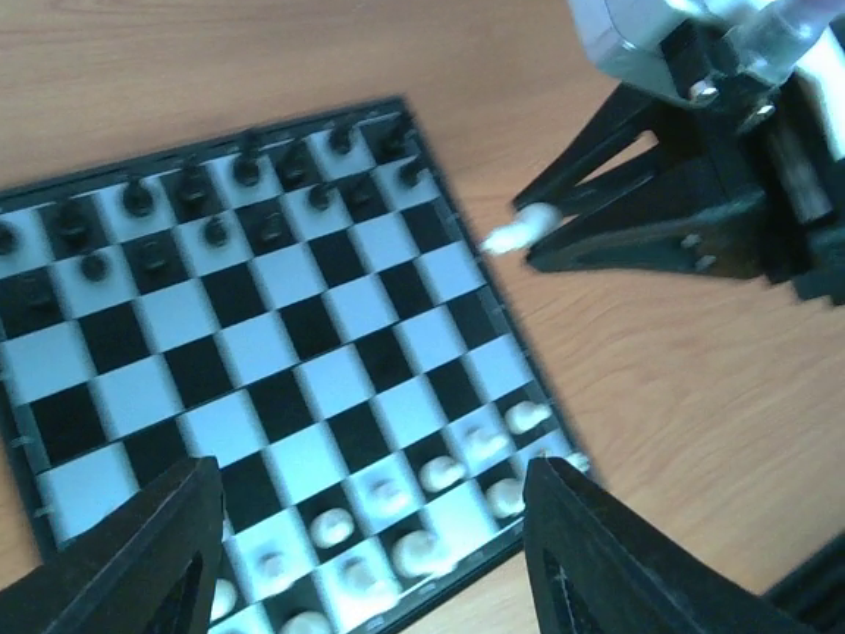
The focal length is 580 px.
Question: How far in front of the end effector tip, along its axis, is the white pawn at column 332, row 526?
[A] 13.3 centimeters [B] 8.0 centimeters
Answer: [A] 13.3 centimeters

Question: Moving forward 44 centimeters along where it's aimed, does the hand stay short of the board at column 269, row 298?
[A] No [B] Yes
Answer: [A] No

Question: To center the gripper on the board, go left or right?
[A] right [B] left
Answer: [B] left

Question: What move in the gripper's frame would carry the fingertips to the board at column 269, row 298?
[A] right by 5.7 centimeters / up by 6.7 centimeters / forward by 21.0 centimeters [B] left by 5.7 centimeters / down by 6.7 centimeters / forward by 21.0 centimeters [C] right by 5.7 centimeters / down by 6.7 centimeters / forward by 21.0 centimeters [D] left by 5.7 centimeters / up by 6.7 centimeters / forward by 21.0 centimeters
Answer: [B] left by 5.7 centimeters / down by 6.7 centimeters / forward by 21.0 centimeters

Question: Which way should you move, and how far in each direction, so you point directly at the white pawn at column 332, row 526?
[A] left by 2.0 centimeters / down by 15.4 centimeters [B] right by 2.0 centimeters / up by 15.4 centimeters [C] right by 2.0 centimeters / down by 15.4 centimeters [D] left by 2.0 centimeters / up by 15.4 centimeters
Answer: [A] left by 2.0 centimeters / down by 15.4 centimeters

